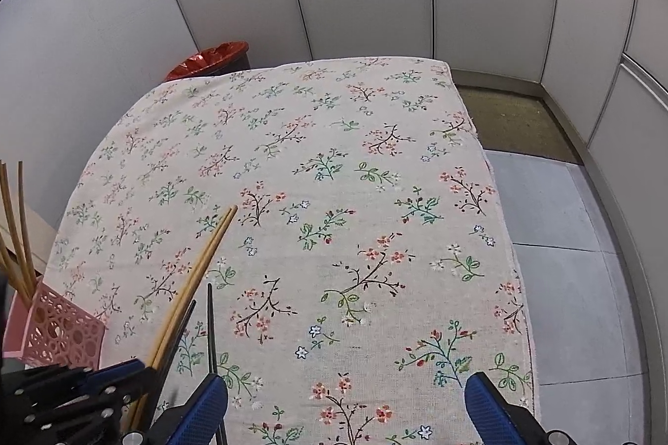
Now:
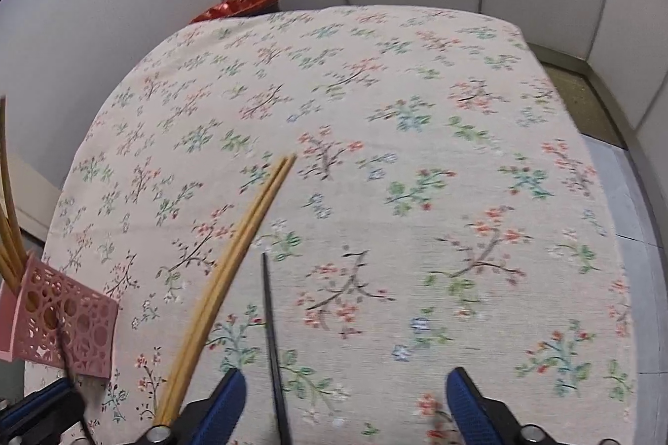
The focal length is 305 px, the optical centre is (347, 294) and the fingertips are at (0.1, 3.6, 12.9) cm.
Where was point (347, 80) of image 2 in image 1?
[282, 139]
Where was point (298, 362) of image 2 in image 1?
[228, 361]
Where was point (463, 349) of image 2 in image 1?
[348, 348]
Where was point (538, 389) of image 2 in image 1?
[418, 379]
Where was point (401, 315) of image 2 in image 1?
[302, 324]
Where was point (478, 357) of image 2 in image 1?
[361, 354]
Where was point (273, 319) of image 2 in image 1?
[214, 331]
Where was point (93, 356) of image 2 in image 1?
[84, 363]
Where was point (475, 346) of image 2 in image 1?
[358, 345]
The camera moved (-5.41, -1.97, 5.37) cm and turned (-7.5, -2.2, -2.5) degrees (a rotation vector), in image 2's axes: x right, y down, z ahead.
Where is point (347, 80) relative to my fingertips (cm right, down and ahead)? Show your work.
Match in image 1: (282, 139)
Lens distortion: too large to triangulate
Depth: about 23.6 cm
Right of the camera: about -0.1 cm
Down from the camera: about -20.2 cm
From the fingertips = (right, down, depth) - fingertips = (-0.1, -20.2, 23.6) - (0.1, 3.6, 12.9) = (-0.2, -23.8, 10.7) cm
Between the fingers? no
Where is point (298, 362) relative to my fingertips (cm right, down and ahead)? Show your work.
Match in image 1: (228, 361)
Lens distortion: too large to triangulate
Depth: about 16.6 cm
Right of the camera: about -2.8 cm
Down from the camera: about 3.8 cm
From the fingertips = (right, down, depth) - fingertips = (-2.8, 3.8, 16.6) - (0.1, 3.6, 12.9) = (-2.9, 0.2, 3.7) cm
Between the fingers? no
